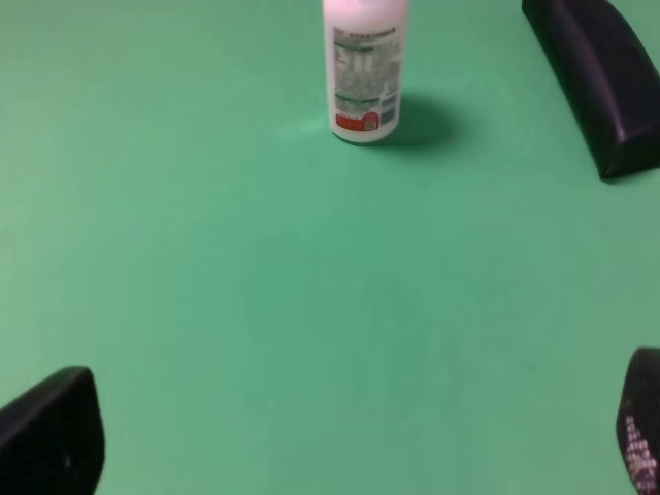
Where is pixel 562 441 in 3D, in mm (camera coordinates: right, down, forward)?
(125, 106, 340)

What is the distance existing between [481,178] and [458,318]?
10.8cm

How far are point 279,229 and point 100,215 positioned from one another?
122 millimetres

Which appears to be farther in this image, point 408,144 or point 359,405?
point 408,144

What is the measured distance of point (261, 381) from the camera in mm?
362

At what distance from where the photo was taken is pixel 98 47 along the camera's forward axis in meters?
0.512

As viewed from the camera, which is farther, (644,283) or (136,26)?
(136,26)

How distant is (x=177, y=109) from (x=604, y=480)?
37.0cm

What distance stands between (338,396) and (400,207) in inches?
5.35

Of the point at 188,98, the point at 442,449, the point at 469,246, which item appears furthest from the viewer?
the point at 188,98

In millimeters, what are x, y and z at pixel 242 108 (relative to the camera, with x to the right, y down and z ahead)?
(-65, -102, 473)

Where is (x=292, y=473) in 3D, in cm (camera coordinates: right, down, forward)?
(-1.9, 12.2, 33.5)

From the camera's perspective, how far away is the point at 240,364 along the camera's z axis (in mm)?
367

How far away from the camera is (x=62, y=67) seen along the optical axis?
0.501 meters

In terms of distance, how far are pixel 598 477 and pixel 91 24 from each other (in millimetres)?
496

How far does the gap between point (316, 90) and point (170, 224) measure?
15.4 cm

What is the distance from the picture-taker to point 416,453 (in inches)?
13.33

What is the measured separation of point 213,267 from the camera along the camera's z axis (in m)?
0.402

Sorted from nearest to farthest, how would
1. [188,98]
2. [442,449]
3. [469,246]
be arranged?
1. [442,449]
2. [469,246]
3. [188,98]

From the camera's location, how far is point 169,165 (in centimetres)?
44.6

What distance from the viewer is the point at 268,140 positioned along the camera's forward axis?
1.496ft

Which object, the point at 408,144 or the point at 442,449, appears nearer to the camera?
the point at 442,449

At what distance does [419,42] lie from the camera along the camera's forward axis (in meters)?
0.505
